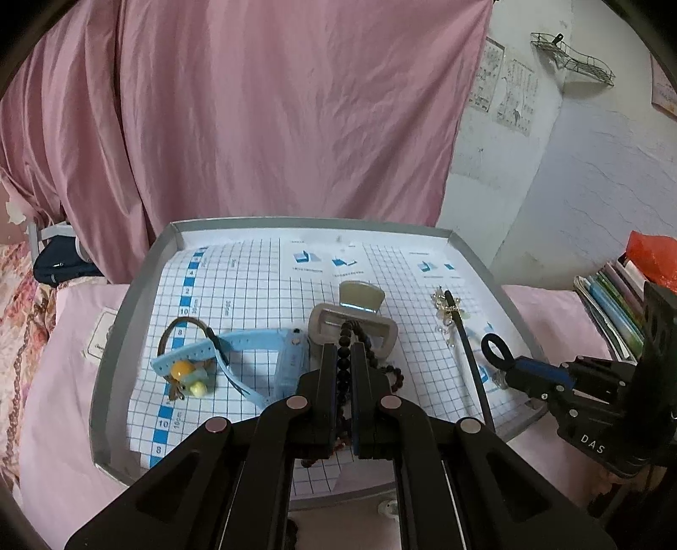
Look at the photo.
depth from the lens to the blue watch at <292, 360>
0.14 m
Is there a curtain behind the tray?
Yes, a curtain hangs behind the tray.
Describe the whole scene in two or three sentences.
A grey-rimmed tray lined with white grid paper sits on a pink cloth and holds several small accessories, including a light blue strap, a hair tie with round beads, a claw clip, dark beads and a dark stick with a decorated end. Black gripper parts reach in from the bottom and right of the view. Behind the tray are a pink curtain, a pale wall with papers on it, and a stack of books at the right.
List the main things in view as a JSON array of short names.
["grey-rimmed tray", "grid paper", "light blue strap", "hair tie with round beads", "claw clip", "string of dark beads", "dark stick with decorated end", "black gripper", "pink curtain", "pink cloth", "stack of books", "red bag", "wire wall shelf", "papers on wall"]
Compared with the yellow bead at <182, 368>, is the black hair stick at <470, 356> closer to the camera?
No
